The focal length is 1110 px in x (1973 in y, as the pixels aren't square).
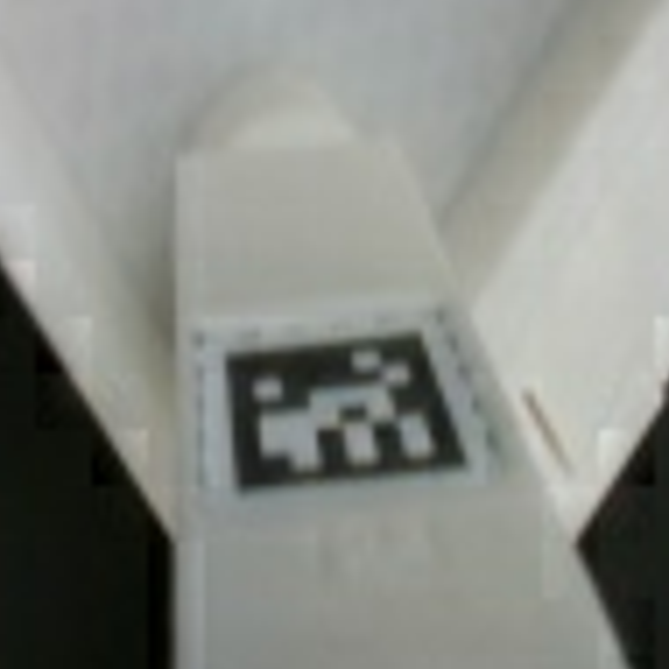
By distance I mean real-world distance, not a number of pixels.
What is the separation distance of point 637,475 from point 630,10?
0.055 m

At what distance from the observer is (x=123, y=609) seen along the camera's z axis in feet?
0.636

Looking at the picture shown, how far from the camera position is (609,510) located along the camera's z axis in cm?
20.6

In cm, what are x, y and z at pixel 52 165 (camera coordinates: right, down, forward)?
(-4.3, -1.5, 17.0)

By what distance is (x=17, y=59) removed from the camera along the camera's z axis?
172 mm

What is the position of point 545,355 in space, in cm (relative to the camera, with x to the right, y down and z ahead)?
(3.2, 0.2, 17.0)

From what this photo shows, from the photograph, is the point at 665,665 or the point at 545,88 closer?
the point at 545,88

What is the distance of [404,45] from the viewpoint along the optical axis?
183mm

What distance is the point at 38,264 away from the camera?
152 millimetres

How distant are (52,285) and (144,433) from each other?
0.017 metres

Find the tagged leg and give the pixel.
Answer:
[362,461]

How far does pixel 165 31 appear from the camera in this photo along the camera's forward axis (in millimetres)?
176

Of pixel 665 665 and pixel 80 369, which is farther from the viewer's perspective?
pixel 665 665

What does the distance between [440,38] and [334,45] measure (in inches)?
0.70

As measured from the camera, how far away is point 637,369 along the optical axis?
6.81 inches

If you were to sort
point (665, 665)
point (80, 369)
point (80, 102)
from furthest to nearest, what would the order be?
point (665, 665)
point (80, 102)
point (80, 369)

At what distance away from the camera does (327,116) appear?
17.7 cm
